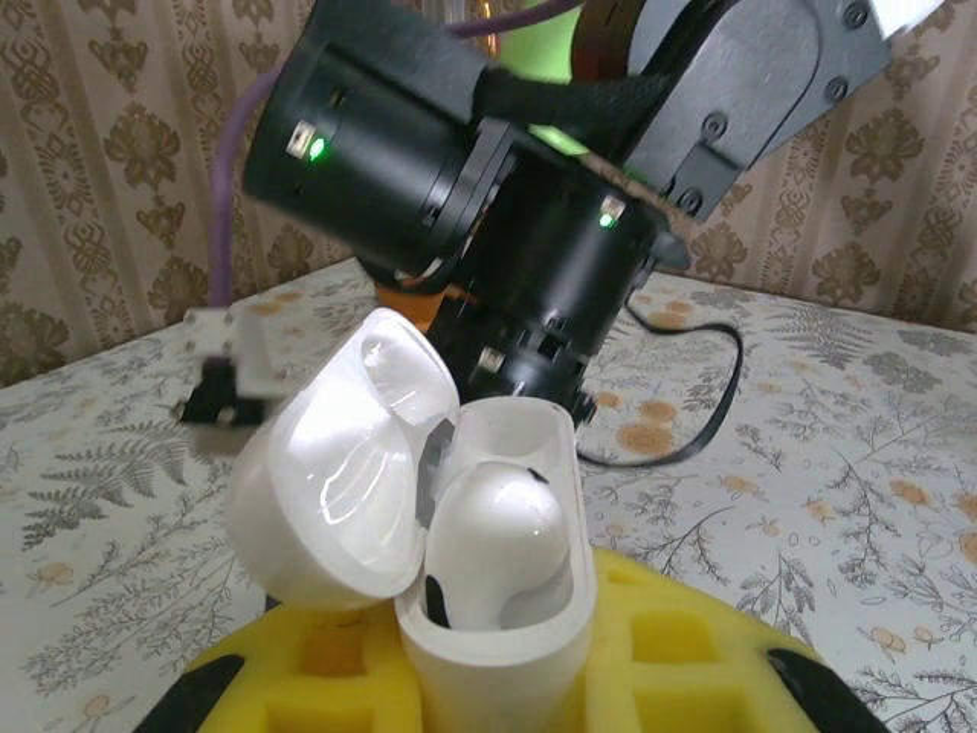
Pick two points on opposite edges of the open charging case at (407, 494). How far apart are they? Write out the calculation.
Real span ≈ 3.9 cm
Edge pixels: (290, 400), (589, 642)
Apparent span = √((589 - 290)² + (642 - 400)²) = 385 px
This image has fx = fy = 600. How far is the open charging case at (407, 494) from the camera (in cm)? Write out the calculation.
Distance = focal length · real span / apparent span = 600 · 3.9 / 385 = 6.1 cm
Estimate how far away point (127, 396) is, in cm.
45.5
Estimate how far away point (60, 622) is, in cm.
27.7
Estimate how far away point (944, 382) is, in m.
0.491
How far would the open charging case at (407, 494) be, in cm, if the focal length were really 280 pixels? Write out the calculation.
Distance = focal length · real span / apparent span = 280 · 3.9 / 385 = 2.8 cm
